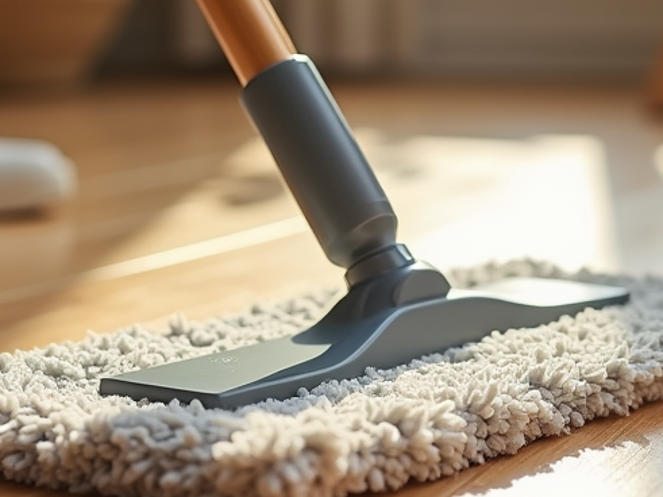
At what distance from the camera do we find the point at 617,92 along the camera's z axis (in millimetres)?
2717

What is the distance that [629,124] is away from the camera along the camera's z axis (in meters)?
2.07

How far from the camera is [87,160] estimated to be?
1.71 meters

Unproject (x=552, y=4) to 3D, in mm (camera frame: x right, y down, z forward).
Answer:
(463, -509, 3190)

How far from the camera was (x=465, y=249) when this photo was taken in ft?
3.45

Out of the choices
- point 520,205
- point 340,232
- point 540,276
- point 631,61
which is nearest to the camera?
point 340,232

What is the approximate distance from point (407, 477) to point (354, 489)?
0.02 metres

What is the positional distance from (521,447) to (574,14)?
2.70m

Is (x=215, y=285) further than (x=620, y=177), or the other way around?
(x=620, y=177)

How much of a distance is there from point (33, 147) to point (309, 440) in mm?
843

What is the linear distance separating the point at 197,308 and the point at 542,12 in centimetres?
247

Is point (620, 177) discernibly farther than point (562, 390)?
Yes

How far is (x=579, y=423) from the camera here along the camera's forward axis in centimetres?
59

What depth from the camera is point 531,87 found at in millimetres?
2878

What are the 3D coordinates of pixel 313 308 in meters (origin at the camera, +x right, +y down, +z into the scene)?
(-0.01, 0.03, 0.74)

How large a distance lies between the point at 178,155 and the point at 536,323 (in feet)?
3.48

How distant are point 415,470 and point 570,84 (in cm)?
248

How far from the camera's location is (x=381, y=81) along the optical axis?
10.0 feet

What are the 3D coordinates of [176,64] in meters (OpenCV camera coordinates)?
(-0.35, -0.42, 3.48)

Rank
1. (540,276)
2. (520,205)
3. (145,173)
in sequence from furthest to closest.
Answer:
1. (145,173)
2. (520,205)
3. (540,276)

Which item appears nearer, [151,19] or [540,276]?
[540,276]

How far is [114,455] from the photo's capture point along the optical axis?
1.68 feet

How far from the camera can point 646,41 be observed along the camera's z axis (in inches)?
123
